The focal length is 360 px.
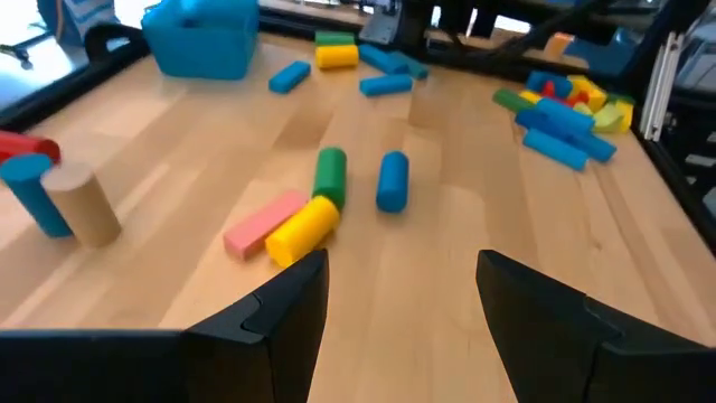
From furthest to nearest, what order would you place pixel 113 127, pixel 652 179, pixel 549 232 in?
pixel 652 179
pixel 113 127
pixel 549 232

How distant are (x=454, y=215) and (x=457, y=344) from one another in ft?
0.44

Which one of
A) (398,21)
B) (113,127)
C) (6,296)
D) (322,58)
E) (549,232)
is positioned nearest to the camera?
(6,296)

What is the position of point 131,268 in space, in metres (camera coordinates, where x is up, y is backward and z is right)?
(-0.048, -0.275, -0.176)

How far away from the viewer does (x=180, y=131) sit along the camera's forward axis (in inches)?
15.79

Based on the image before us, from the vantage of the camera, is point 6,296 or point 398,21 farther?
point 398,21

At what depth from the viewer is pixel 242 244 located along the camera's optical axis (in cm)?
28.5

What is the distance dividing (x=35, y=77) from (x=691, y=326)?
2.78m

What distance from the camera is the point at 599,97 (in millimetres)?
527

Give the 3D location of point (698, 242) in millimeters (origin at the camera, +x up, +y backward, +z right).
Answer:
(-38, -374, 352)

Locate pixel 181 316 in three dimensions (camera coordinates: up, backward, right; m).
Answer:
(-0.078, -0.254, -0.127)

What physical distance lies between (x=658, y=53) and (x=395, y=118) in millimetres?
410

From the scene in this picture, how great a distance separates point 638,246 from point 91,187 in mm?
484

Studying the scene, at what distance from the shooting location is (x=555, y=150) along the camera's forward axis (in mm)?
443

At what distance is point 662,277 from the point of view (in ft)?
1.09

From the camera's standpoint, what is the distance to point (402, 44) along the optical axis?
60.0cm

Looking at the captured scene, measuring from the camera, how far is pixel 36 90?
15.22 inches

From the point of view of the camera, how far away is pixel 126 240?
292 millimetres

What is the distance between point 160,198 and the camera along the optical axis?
12.91 inches

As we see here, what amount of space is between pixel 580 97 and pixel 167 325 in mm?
598

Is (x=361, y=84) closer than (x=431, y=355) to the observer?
No

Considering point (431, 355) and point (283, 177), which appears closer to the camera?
point (431, 355)

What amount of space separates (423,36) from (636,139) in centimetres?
35.2
